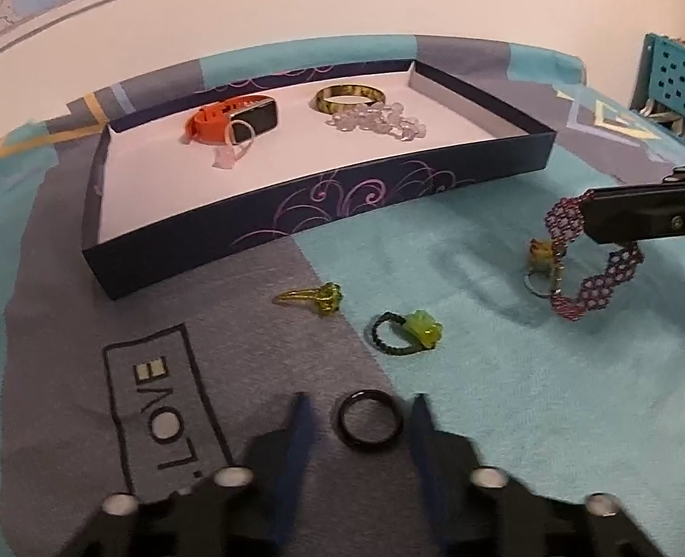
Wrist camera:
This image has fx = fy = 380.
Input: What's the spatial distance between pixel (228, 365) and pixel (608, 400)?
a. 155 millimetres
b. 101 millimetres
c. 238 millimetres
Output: a
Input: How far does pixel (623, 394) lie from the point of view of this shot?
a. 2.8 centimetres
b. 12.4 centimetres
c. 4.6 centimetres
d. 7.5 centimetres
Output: b
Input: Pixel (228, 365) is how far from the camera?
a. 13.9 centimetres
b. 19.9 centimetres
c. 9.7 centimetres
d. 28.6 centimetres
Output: a
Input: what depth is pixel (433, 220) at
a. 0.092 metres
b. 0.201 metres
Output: b
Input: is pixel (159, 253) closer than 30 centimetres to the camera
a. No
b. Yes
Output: b
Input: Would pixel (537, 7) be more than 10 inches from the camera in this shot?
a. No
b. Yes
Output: b
